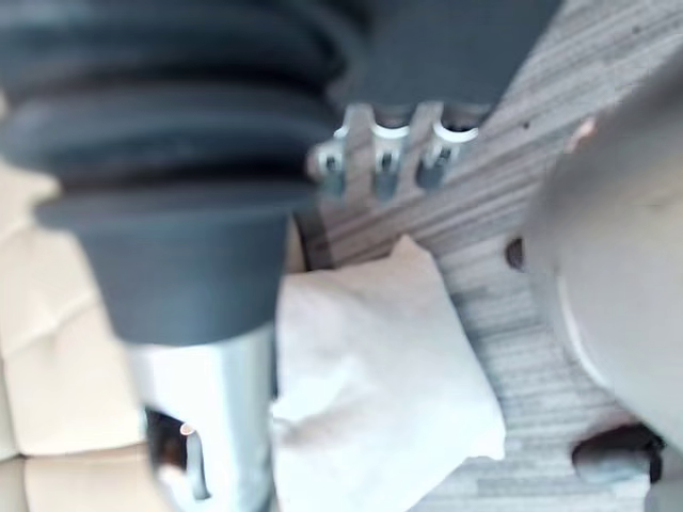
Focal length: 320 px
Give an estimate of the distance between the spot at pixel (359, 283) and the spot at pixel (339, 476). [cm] Approx. 22.8 centimeters
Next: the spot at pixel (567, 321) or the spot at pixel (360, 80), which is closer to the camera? The spot at pixel (360, 80)
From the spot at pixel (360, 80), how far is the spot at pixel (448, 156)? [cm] Approx. 8.3 centimeters
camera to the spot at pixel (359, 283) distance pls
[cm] Approx. 44.8 centimeters
